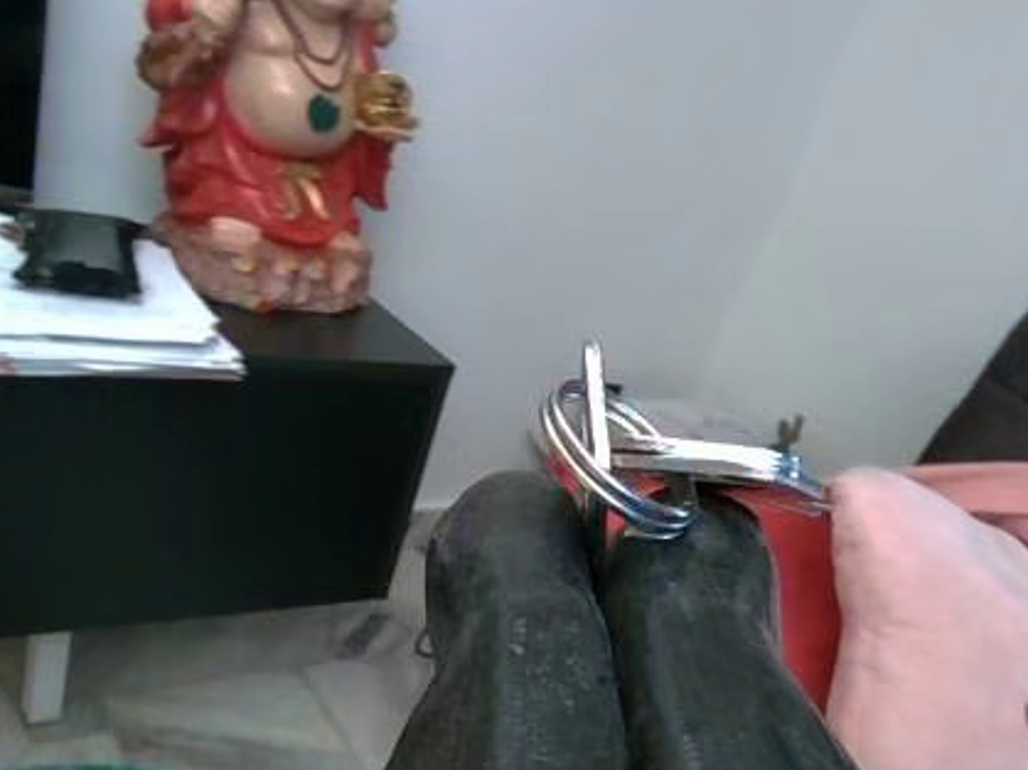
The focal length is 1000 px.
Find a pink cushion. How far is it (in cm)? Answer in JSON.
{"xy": [1014, 726], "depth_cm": 70.5}
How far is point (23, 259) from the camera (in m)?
0.97
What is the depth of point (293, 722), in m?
1.41
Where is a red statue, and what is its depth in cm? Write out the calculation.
Pixel: (279, 114)
Opposite edges: (153, 115), (411, 115)
Size in the image = 411 - 153 = 258 px
True size: about 29.5 cm
Distance from the camera = focal length * true size / size in the image = 1000 * 29.5 / 258 = 114.3 cm
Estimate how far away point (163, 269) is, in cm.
109.0
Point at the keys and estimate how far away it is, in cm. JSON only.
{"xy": [716, 461], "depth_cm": 9.2}
